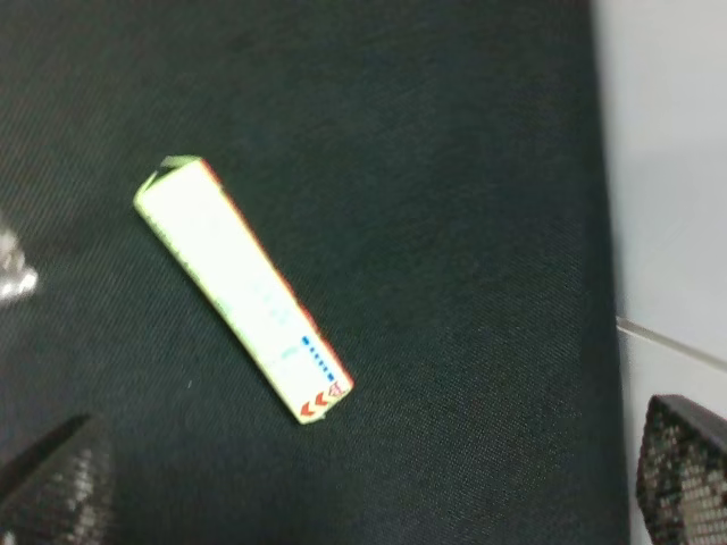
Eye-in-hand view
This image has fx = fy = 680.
In terms of distance from the camera, does the spot at pixel (x=684, y=293) exceed the spot at pixel (x=237, y=181)? (Y/N) Y
Give me the range from the camera to the spot at pixel (x=166, y=195). Use centimeters. 26.9 centimetres
What's nearer the camera in this picture, the spot at pixel (x=495, y=237) or the spot at pixel (x=141, y=403)? The spot at pixel (x=141, y=403)
From where this photo was taken, how far away is the spot at pixel (x=521, y=425)? Use centimeters. 38.9 centimetres
Need depth of the spot at pixel (x=151, y=288) from the camera. Use centimeters. 29.2 centimetres
how far apart the spot at pixel (x=151, y=288) and the spot at pixel (x=166, y=195)
Use centimeters. 4.5 centimetres
